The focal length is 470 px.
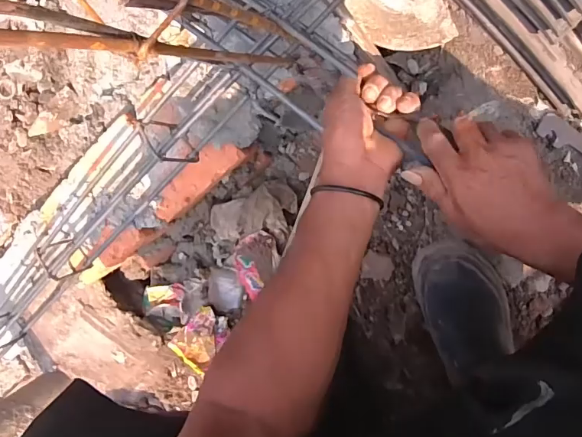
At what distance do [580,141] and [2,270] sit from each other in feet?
3.222

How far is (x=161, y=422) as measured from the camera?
0.427 meters

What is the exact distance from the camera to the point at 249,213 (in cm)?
69.8

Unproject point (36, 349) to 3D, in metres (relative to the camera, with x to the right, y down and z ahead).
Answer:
(-0.498, 0.273, 0.812)

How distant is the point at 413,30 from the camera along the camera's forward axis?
0.542 m

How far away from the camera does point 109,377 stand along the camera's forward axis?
795 mm

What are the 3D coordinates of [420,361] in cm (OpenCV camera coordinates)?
(18.0, 19.9, 61.4)

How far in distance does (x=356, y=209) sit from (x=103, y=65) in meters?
0.558

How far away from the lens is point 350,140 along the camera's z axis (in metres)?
0.408

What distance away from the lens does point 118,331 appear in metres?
0.769

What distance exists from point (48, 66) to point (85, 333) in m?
0.487

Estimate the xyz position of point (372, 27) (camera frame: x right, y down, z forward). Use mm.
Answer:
(107, -240, 557)

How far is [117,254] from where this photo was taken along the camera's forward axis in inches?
27.23

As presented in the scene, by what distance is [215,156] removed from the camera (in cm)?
60.4

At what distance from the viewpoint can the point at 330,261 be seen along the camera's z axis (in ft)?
1.255

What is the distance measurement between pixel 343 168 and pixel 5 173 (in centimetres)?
69.5
